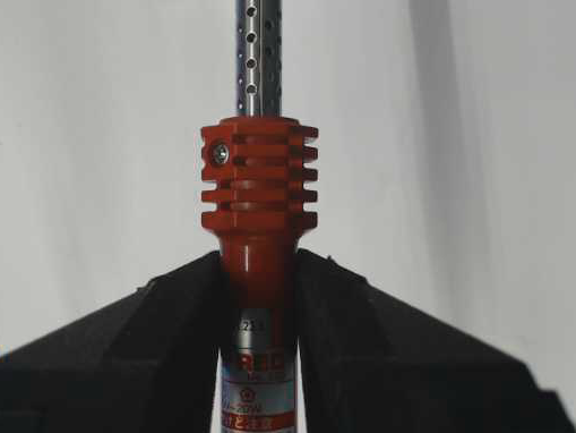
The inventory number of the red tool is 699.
Query: Seen from the camera, which is farther off, the spot at (284, 398) or the spot at (543, 96)? Use a full sentence.
Result: Out of the spot at (284, 398) and the spot at (543, 96), the one further from the camera is the spot at (543, 96).
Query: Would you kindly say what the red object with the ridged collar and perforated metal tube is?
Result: A soldering iron
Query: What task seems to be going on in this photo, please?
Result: The gripper seems to be holding a soldering iron over a pale surface.
Query: What distance separates the spot at (397, 321) from the camera? Round it. Use a full sentence.
Result: The distance between the camera and the spot at (397, 321) comes out to 0.10 m.
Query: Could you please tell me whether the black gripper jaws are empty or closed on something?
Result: The black jaws are closed on a red-handled tool.
Query: Distance of the soldering iron located at (257, 303) from the lens? Round it. Use a full sentence.
Result: The distance from the camera to the soldering iron located at (257, 303) is 0.15 m.
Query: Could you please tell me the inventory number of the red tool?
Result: 699
